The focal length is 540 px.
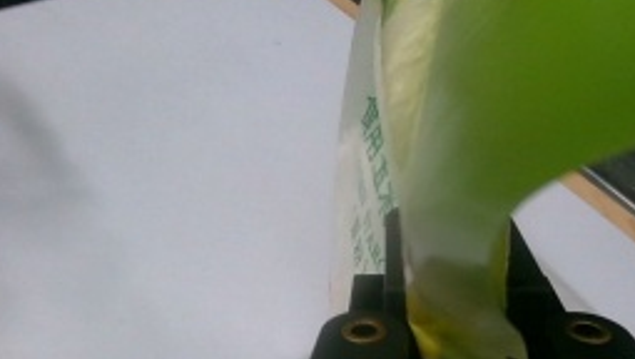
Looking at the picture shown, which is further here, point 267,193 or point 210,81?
point 210,81

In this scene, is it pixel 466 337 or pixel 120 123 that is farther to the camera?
pixel 120 123

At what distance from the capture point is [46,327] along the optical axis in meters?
0.362

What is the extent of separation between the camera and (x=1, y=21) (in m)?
0.608

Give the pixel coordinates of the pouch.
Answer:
[461,297]

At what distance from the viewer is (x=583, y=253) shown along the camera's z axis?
383 mm

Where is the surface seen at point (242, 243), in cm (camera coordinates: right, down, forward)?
(-5.3, 4.7, 40.3)

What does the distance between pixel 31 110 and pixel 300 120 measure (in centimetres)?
23.2

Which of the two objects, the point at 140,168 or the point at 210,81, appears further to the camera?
the point at 210,81

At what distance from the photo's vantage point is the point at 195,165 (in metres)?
0.459

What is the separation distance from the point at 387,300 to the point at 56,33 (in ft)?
1.951

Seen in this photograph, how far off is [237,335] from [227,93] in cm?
24.9

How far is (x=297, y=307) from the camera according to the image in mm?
364

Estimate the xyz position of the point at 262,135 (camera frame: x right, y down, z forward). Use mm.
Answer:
(-45, -37, 482)

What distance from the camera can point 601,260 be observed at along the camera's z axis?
378 millimetres

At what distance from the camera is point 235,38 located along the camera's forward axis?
583mm

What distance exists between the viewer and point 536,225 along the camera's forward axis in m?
0.402

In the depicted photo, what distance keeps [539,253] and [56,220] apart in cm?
35.8
